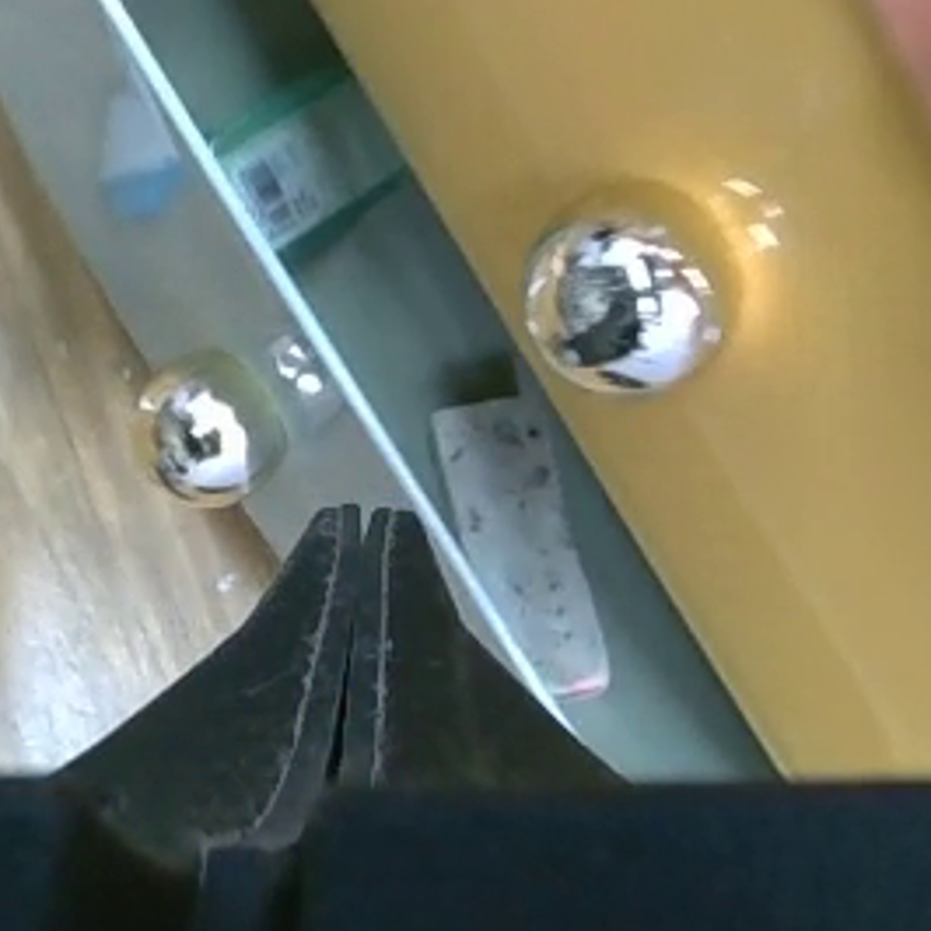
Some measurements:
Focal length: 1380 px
Q: What would you say the width of the shiny knob at pixel 617,302 is in inches?
A: 0.8 in
